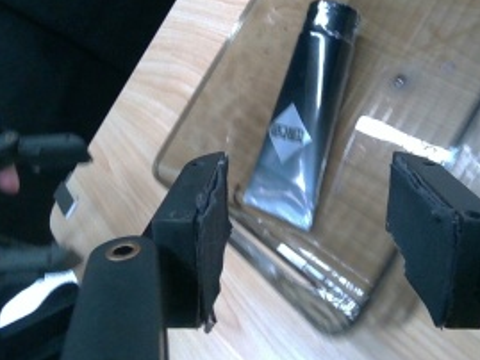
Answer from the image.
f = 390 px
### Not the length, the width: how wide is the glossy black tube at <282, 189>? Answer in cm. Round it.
4

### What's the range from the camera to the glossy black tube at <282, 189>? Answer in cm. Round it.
25

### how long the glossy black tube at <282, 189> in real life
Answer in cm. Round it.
14

